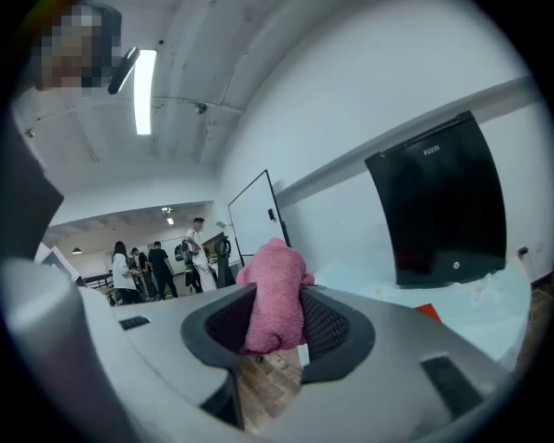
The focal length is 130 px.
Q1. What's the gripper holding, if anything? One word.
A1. Plush

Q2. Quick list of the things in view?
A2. A pink soft toy, gripper jaws, a black mini fridge, a whiteboard, ceiling lights and several people.

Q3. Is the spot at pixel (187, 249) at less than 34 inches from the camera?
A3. No

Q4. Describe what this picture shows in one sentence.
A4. A fisheye view from a gripper holding a pink plush toy in a white-walled room, with a black mini fridge on the right and several people standing in the background.

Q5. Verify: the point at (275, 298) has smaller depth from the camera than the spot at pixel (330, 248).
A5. Yes

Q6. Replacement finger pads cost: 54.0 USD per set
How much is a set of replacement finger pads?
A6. 54.0 USD per set

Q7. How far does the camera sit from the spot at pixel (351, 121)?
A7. 29 inches

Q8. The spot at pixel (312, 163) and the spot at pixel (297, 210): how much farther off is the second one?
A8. 15 inches

